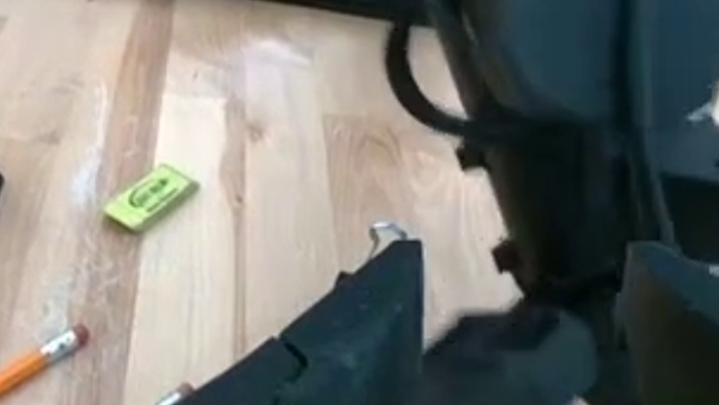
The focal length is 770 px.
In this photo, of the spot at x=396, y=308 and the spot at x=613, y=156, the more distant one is the spot at x=613, y=156.
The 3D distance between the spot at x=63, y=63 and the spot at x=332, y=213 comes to eighteen centimetres.
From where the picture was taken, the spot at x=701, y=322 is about eight centimetres away.
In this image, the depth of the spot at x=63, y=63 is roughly forty-six centimetres.
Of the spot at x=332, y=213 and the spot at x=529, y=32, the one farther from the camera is the spot at x=332, y=213.
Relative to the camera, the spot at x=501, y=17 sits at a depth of seventeen centimetres.
